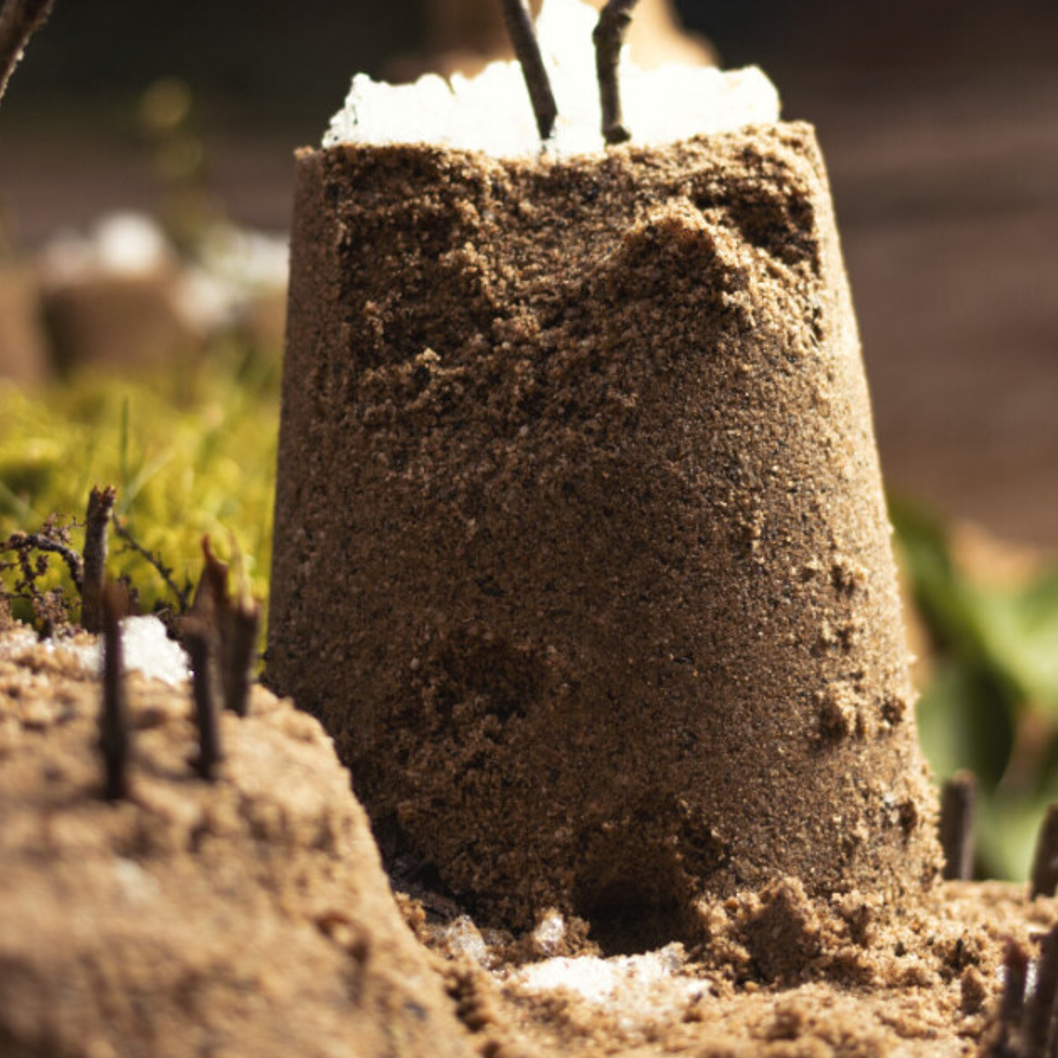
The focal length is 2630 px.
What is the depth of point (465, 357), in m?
0.507
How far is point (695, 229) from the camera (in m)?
0.500
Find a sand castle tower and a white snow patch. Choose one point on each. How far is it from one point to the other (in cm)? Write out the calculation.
Sand castle tower: at (591, 508), depth ≈ 49.5 cm
White snow patch: at (576, 96), depth ≈ 54.5 cm
Gap in the image plane ≈ 8.2 cm
Depth gap = 54.5 − 49.5 = 5.0 cm
Total distance = √(gap in the image plane² + depth gap²) = √(8.2² + 5.0²) = 9.6 cm
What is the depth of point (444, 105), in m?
0.539
